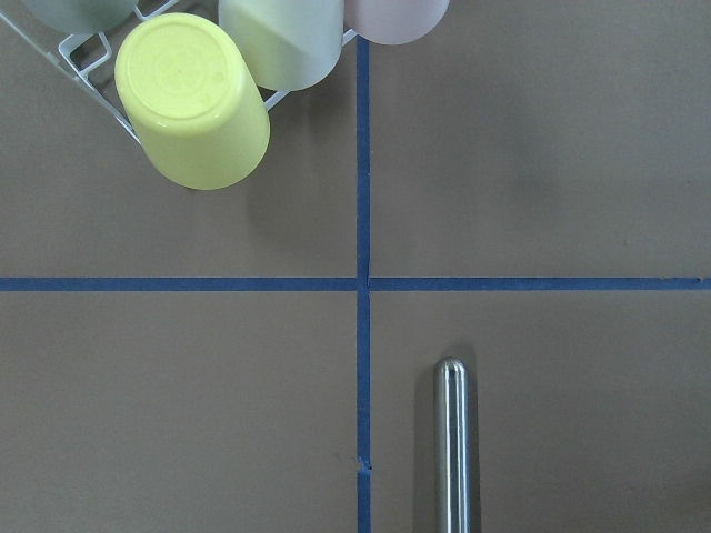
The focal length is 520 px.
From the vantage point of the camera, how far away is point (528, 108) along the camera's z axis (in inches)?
15.86

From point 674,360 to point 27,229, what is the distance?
1.638ft

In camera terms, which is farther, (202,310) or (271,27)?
(202,310)

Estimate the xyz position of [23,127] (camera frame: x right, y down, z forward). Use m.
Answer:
(-0.245, -0.105, 0.380)

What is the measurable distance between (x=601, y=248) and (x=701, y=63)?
0.568 ft

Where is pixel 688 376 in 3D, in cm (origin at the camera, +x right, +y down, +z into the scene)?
(25.9, 8.4, 40.1)

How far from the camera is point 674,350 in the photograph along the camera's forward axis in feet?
1.317

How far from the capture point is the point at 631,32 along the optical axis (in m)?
0.411

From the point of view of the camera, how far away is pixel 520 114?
0.402 m

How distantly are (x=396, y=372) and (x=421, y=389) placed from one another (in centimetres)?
2.3

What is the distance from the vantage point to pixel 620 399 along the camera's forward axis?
39.7 cm

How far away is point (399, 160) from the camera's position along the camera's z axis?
39.5cm

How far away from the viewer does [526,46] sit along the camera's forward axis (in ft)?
1.328

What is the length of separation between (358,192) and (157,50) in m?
0.190

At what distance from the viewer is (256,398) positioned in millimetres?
381

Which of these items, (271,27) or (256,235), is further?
(256,235)

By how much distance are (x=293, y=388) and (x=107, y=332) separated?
14.2 centimetres

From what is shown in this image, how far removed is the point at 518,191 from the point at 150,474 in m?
0.346

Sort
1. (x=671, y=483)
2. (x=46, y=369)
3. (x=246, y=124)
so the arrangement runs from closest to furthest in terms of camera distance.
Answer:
(x=246, y=124) → (x=46, y=369) → (x=671, y=483)

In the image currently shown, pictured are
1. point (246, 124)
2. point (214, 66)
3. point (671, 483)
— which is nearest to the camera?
point (214, 66)

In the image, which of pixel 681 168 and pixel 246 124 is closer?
pixel 246 124

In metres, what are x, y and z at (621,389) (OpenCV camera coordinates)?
(0.205, 0.092, 0.398)

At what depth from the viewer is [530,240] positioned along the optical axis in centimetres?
39.8
